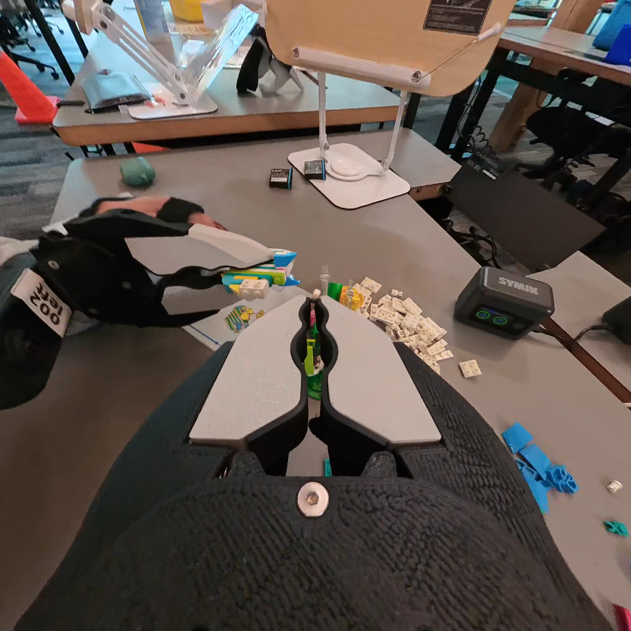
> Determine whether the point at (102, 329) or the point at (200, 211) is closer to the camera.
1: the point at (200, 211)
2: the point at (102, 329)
1
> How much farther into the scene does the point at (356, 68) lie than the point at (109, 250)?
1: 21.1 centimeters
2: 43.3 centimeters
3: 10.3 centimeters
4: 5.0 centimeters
1
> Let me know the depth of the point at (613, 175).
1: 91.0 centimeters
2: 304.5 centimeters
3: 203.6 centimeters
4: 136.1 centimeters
4
